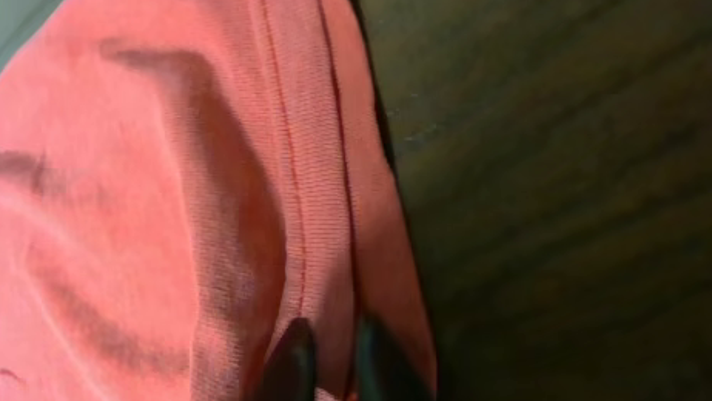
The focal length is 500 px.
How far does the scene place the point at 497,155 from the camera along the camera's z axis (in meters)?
0.083

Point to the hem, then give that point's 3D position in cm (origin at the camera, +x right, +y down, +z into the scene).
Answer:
[324,190], at (-0.7, -0.2, 10.1)

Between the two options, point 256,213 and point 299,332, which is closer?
point 299,332

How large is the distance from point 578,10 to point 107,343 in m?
0.153

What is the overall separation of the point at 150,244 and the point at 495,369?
97 mm

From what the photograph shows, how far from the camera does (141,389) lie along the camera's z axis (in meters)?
0.143

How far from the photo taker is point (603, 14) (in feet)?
0.237

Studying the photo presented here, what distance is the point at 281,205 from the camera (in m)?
0.109

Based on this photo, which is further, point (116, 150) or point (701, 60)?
point (116, 150)

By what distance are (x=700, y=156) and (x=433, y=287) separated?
0.149 ft

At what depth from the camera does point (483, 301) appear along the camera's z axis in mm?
87

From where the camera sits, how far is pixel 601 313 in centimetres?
7.7

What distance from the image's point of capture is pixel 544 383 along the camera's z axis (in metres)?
0.083

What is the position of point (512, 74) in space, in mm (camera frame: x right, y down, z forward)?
(25, -20, 80)

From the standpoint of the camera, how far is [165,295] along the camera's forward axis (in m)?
0.136

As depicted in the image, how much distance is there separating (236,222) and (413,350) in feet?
0.153

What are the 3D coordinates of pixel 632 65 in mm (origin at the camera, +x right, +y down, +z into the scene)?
(39, -19, 71)

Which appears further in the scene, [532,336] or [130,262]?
[130,262]
